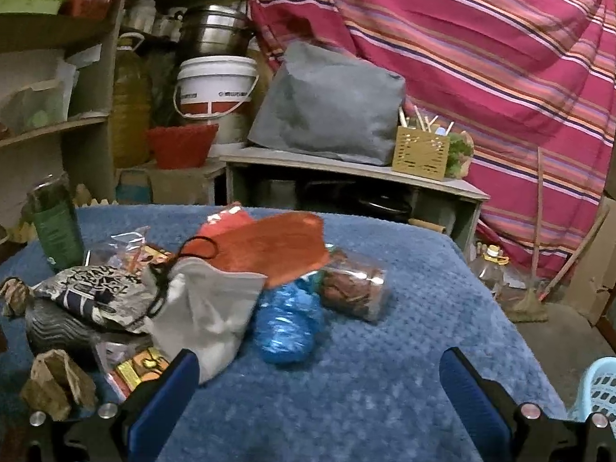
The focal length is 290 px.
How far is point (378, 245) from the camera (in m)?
0.406
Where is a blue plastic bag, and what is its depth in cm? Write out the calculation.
Location: (289, 317)
Edge pixels: (285, 284), (291, 363)
Span in the image = sqrt((291 - 285)^2 + (363 - 284)^2) = 79 px
Physical span ≈ 6.1 cm
Distance from the camera = focal length * physical span / span in the image = 290 * 6.1 / 79 = 22.4 cm
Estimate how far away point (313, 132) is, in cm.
82.7
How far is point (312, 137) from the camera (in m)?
0.837
